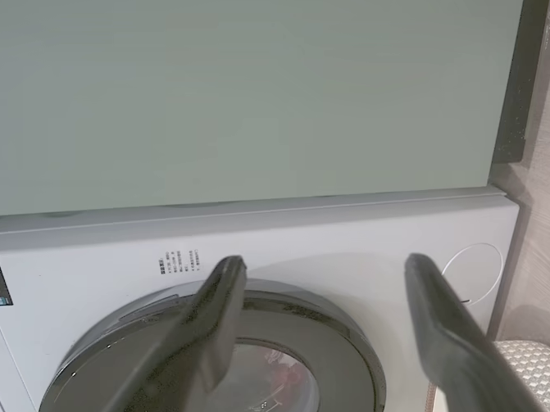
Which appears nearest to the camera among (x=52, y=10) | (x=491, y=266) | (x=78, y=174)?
(x=52, y=10)

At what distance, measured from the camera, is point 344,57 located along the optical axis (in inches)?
18.65

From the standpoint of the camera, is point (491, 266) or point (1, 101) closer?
point (1, 101)

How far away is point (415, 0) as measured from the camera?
46.3 centimetres

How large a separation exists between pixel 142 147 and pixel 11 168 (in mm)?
138

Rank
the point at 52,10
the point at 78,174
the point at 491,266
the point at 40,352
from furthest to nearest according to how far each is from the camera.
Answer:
the point at 491,266, the point at 40,352, the point at 78,174, the point at 52,10

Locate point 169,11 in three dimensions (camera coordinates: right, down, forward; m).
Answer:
(-0.105, -0.196, 0.436)

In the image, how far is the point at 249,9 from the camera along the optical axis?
1.459 feet

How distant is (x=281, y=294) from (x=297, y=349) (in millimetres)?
99

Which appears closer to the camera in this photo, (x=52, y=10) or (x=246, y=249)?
(x=52, y=10)

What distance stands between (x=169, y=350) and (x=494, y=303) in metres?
0.69

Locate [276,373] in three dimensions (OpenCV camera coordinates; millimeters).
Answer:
(3, 319, 747)

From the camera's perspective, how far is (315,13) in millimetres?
454

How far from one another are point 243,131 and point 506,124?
0.38 metres

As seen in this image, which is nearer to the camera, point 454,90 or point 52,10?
point 52,10

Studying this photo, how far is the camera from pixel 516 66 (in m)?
0.52

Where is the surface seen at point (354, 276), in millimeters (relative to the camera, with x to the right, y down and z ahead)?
(115, 102, 564)

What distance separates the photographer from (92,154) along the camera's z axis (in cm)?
47.2

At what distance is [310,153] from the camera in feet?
1.66

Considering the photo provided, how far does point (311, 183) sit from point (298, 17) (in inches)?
7.51

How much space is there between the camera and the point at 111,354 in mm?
500

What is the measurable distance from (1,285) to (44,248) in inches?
2.81

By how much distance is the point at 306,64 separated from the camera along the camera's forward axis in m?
0.47
